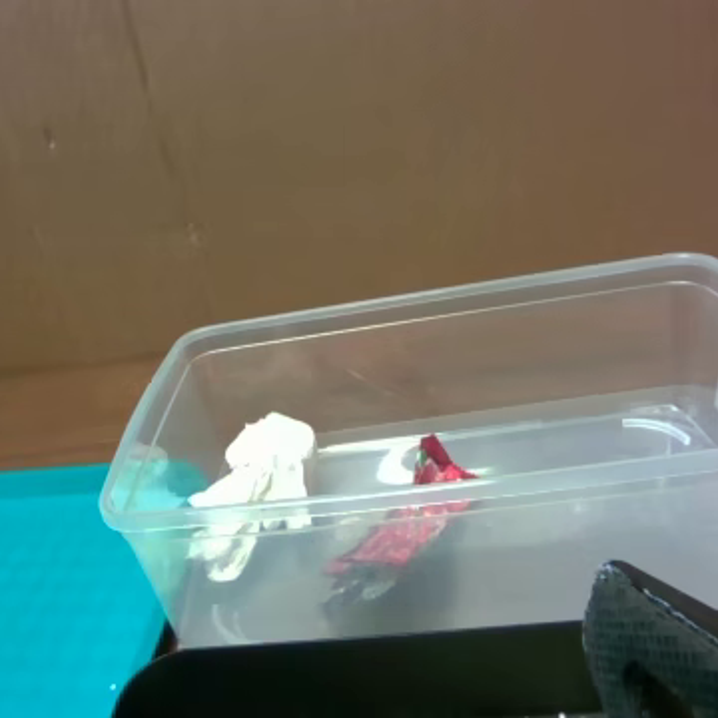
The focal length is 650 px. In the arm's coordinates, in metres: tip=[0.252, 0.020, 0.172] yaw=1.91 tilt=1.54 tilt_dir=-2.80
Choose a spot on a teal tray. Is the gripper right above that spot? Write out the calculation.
Teal tray: at (68, 617)
Where the gripper would land: below the picture
Error right in the picture ≈ -0.154 m
Error up in the picture ≈ 0.185 m
Picture right, in the arm's axes = (cos(yaw), sin(yaw)) = (cos(1.91), sin(1.91)) = (-0.333, 0.943)
Picture up, in the arm's axes = (-sin(yaw), cos(yaw)) = (-0.943, -0.333)
Move = error right × picture right + error up × picture up = -0.154 × (-0.333, 0.943) + 0.185 × (-0.943, -0.333) = (-0.123, -0.207) m
Goal = tip + move = (0.252, 0.020) + (-0.123, -0.207) = (0.129, -0.187) m
Length of the move = √((-0.123)² + (-0.207)²) = 0.241 m
Lined up (within 0.02 m)? 0.241 ≥ 0.02, so no
